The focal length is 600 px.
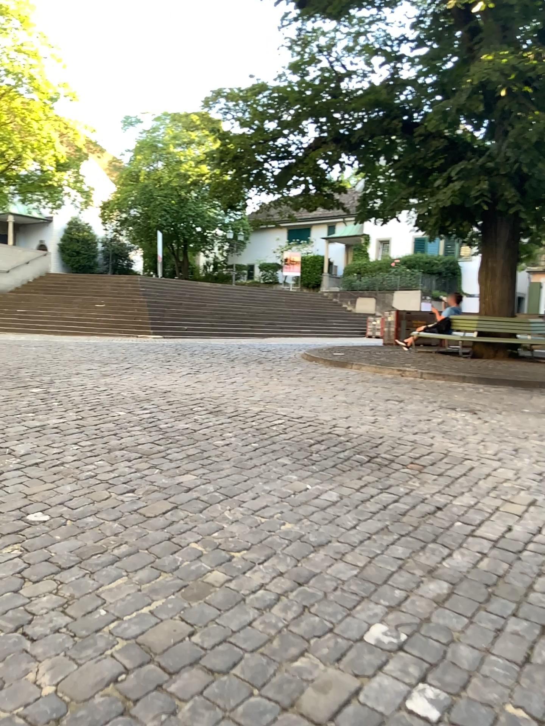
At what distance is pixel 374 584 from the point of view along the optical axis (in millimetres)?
2580

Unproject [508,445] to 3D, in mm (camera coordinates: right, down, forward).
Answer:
(1913, 730, 4852)

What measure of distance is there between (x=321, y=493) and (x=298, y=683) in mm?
1709

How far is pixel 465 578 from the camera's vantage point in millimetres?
2666

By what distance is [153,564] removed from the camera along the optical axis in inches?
105

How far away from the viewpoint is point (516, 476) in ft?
13.4

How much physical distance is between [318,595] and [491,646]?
0.68 metres

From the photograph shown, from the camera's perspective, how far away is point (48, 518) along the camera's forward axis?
122 inches

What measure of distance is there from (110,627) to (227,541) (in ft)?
2.71

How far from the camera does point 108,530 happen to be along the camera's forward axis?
2979 mm

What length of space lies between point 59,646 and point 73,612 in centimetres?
21

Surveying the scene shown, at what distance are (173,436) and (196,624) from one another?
2564 millimetres

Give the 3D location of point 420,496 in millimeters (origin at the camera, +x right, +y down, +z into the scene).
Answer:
(903, 858, 3645)

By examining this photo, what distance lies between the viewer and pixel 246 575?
260 cm

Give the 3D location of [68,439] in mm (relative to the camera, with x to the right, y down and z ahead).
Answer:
(-1535, 639, 4535)

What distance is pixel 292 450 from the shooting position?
14.7ft

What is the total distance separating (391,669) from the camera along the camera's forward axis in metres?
2.04
